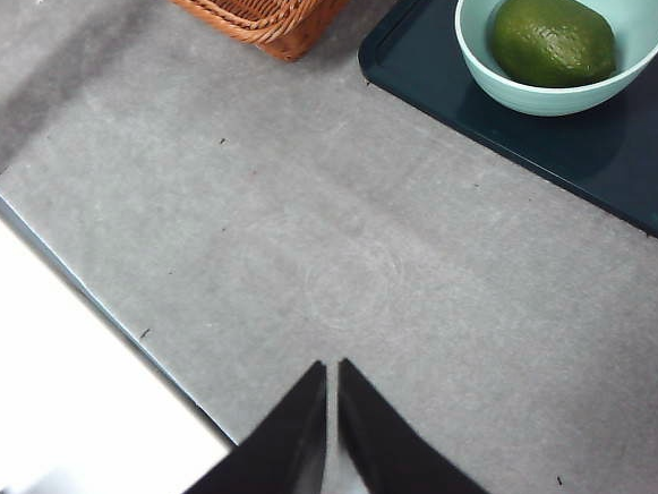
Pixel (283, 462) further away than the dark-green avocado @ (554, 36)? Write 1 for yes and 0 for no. 0
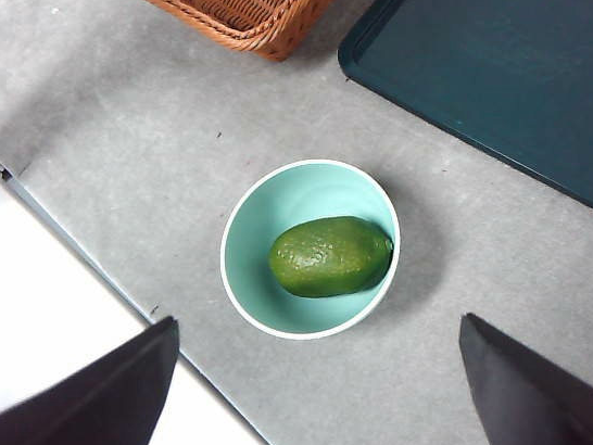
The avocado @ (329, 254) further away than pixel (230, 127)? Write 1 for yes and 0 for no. 0
